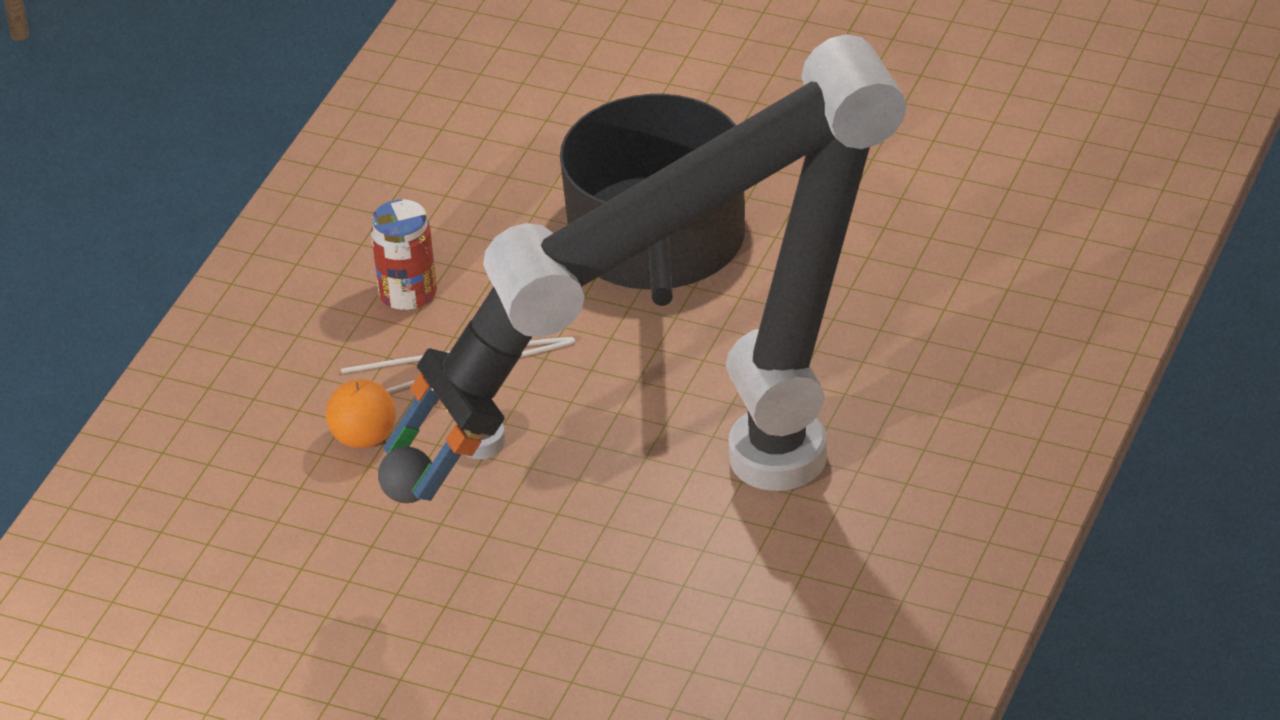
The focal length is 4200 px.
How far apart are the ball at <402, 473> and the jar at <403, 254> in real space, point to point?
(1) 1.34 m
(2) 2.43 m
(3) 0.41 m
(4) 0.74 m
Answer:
3
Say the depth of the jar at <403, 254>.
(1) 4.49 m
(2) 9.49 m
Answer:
1
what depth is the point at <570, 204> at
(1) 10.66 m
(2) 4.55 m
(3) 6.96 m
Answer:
2
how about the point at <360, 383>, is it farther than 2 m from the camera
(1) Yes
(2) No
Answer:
1
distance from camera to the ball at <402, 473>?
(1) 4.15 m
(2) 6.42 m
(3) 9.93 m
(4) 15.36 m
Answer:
1
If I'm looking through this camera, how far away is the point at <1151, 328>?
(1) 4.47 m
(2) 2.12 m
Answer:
1
